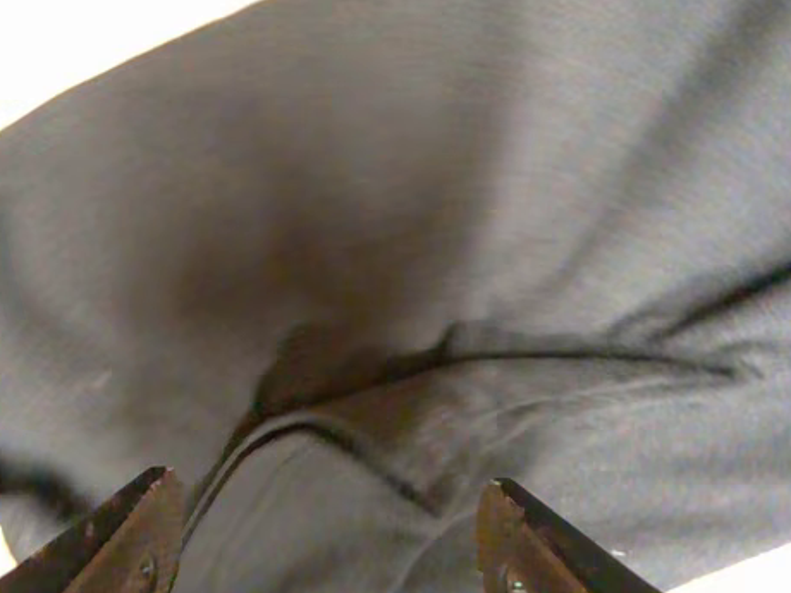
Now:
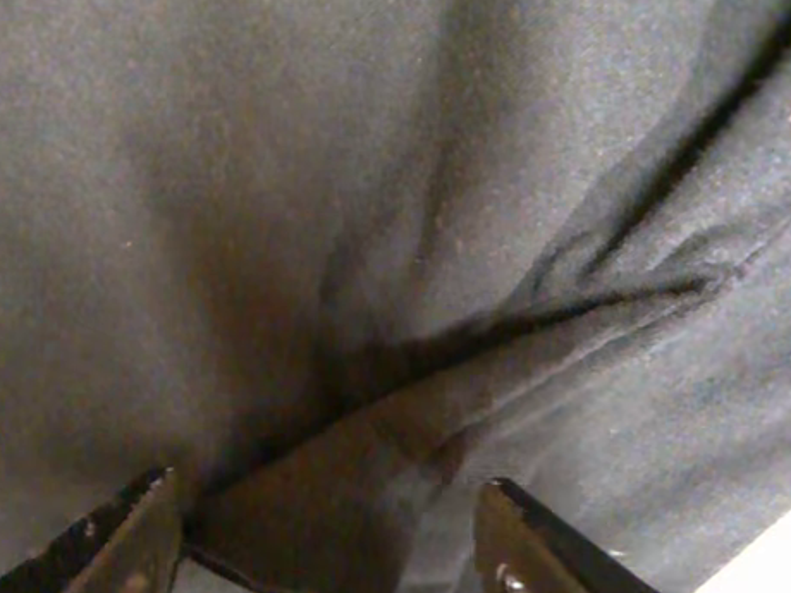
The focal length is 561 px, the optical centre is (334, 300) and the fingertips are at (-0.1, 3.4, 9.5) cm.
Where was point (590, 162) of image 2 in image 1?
[687, 265]
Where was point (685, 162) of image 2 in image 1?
[758, 287]
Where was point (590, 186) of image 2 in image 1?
[683, 279]
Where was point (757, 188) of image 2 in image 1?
out of view
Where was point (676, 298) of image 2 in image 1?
[714, 374]
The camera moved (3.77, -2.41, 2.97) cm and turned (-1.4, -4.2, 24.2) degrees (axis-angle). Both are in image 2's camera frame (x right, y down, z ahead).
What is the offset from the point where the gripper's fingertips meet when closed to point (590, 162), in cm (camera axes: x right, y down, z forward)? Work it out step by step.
In image 1: (687, 265)
Lens distortion: small
With the camera's turn undone = (687, 265) rotated by (1.4, 4.2, -24.2) degrees = (696, 91)
Shift in x = 696 - 590 = 106 px
Pixels from centre = 696 - 334 = 362 px
Depth = (focal length · move right - pixels from centre · move ahead) / shift = (561 · 3.77 - 362 · 2.97) / 106 = (2114.97 - 1075.14) / 106 = 1039.83 / 106 = 9.8 cm
Right of the camera = (x - centre x) · depth / focal length = (590 - 334) · 9.8 / 561 = 4.5 cm
Down from the camera = (y - centre y) · depth / focal length = (162 - 300) · 9.8 / 561 = -2.4 cm
Offset = (right, down, depth) - fingertips = (4.5, -2.4, 9.8) - (-0.1, 3.4, 9.5) = (4.6, -5.8, 0.3) cm
Would the fingertips close on that exact spot? no
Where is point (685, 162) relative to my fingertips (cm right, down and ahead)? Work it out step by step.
In image 1: (758, 287)
Lens distortion: small
With the camera's turn undone = (758, 287) rotated by (1.4, 4.2, -24.2) degrees = (778, 80)
Shift in x = 778 - 685 = 93 px
Pixels from centre = 778 - 334 = 444 px
Depth = (focal length · move right - pixels from centre · move ahead) / shift = (561 · 3.77 - 444 · 2.97) / 93 = (2114.97 - 1318.68) / 93 = 796.29 / 93 = 8.6 cm
Right of the camera = (x - centre x) · depth / focal length = (685 - 334) · 8.6 / 561 = 5.4 cm
Down from the camera = (y - centre y) · depth / focal length = (162 - 300) · 8.6 / 561 = -2.1 cm
Offset = (right, down, depth) - fingertips = (5.4, -2.1, 8.6) - (-0.1, 3.4, 9.5) = (5.5, -5.5, -0.9) cm
Would the fingertips close on that exact spot? no
